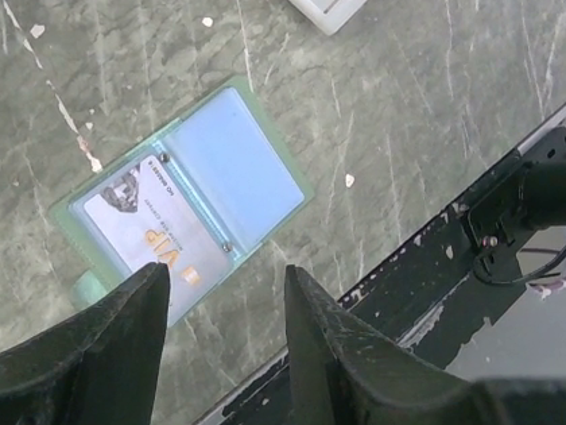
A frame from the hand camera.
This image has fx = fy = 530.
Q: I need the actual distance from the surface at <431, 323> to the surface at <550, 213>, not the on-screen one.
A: 0.160 m.
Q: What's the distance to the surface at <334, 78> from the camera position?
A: 0.417 m.
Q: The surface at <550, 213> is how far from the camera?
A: 0.505 m.
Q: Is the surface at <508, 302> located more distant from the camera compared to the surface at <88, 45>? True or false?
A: True.
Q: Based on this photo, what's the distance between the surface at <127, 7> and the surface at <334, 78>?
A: 0.168 m.
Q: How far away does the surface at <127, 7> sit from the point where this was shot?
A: 0.323 m.
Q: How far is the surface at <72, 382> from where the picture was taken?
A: 0.075 m.
